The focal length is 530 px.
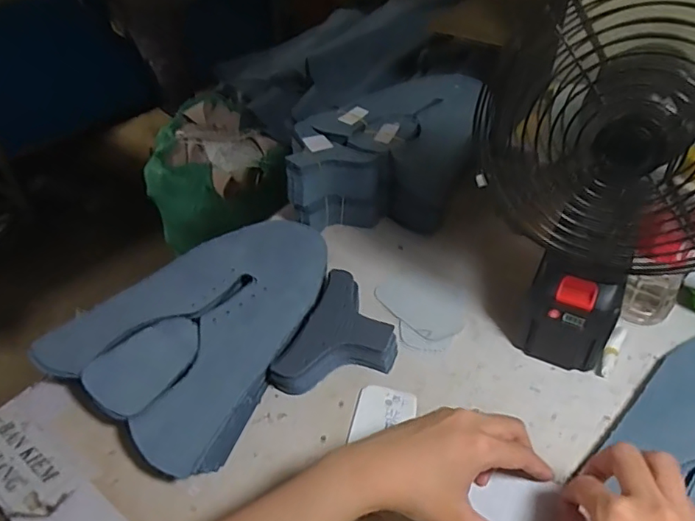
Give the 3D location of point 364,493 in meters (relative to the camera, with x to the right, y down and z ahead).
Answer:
(0.010, 0.147, 0.333)

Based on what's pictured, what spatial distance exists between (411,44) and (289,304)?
3.164ft

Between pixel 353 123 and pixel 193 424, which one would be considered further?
pixel 353 123

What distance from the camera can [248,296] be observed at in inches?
21.31

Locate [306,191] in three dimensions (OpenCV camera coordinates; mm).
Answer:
(-48, -80, 615)

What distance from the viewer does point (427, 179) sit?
2.033 ft

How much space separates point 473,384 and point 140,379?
303 mm

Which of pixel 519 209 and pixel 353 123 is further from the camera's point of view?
pixel 353 123

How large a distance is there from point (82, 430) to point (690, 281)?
58.8 centimetres

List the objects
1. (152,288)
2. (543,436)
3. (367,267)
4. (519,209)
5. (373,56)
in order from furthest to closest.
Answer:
(373,56)
(367,267)
(152,288)
(543,436)
(519,209)

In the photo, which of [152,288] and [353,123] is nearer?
[152,288]

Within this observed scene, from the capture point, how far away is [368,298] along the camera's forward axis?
1.878 ft

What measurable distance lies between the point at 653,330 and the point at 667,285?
56mm

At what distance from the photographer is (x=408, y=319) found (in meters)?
0.55

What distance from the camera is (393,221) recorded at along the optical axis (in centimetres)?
67.4

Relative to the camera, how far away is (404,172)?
0.62m

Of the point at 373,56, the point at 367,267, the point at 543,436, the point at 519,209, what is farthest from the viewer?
the point at 373,56

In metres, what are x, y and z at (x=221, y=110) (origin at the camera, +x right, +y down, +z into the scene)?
(-0.312, -0.372, 1.306)

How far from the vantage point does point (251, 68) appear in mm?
1407

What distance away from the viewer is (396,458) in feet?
1.10

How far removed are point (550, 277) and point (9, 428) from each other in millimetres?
495

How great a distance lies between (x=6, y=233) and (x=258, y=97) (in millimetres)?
1363

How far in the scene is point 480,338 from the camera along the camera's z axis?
53.5 centimetres
